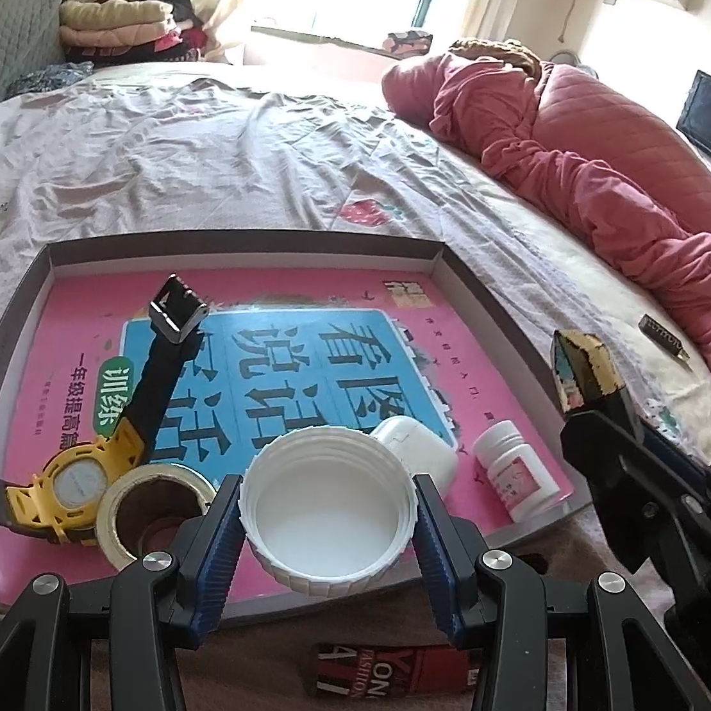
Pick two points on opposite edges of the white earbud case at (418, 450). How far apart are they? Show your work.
True size ≈ 4.1 cm
Edges: (381, 423), (455, 477)
Apparent size = sqrt((455 - 381)^2 + (477 - 423)^2) = 92 px
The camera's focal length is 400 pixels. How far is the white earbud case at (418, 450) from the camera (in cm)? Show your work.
Distance = focal length * true size / apparent size = 400 * 4.1 / 92 = 17.8 cm
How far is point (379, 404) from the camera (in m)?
0.21
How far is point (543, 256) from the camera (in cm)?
45.4
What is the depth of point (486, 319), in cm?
26.3
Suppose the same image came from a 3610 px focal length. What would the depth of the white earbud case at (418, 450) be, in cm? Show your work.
Distance = focal length * true size / apparent size = 3610 * 4.1 / 92 = 160.9 cm
